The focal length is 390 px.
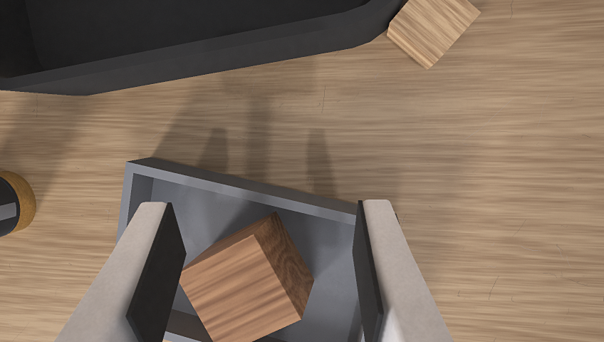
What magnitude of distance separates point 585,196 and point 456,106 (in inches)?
3.85

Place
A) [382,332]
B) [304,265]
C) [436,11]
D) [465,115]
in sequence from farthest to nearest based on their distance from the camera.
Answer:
[304,265], [465,115], [436,11], [382,332]

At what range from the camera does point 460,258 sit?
26.5cm

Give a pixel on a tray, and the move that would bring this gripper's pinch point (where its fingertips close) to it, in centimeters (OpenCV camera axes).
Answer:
[234, 214], offset (-3.8, 1.4, 16.3)

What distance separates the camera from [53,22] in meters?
0.288

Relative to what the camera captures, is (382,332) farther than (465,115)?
No

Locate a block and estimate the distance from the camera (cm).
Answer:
[430, 27], 21.7 cm

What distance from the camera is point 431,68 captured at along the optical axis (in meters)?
0.252

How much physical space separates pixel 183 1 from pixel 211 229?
6.38 inches

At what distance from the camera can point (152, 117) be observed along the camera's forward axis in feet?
0.946

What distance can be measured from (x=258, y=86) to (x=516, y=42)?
0.167m

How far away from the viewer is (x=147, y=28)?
277mm

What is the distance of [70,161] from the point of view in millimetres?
304

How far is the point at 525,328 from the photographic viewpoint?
0.264m

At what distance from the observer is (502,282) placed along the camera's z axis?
26.3cm

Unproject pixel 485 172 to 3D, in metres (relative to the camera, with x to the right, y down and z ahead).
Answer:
(0.120, 0.001, 0.255)

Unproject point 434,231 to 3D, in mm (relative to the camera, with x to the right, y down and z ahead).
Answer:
(90, 41, 266)

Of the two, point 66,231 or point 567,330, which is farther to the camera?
point 66,231

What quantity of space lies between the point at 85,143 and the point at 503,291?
321mm

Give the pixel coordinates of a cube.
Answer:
[248, 283]
